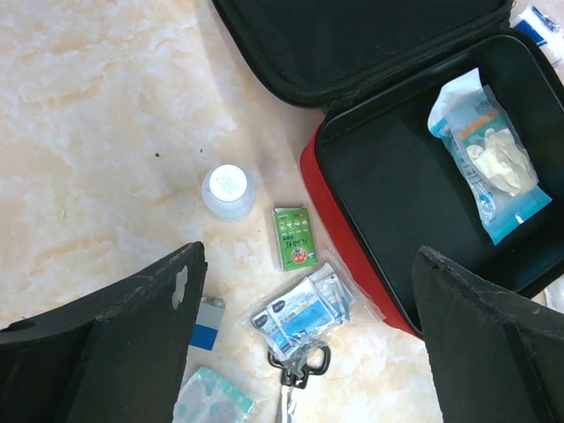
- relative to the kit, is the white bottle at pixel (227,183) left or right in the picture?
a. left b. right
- a
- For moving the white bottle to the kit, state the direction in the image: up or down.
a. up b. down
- a
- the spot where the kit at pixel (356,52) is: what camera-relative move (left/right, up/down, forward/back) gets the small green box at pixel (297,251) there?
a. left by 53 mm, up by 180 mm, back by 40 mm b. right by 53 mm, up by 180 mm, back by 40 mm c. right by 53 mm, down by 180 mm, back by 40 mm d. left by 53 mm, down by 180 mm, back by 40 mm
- b
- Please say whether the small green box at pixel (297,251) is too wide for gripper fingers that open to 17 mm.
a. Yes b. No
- a
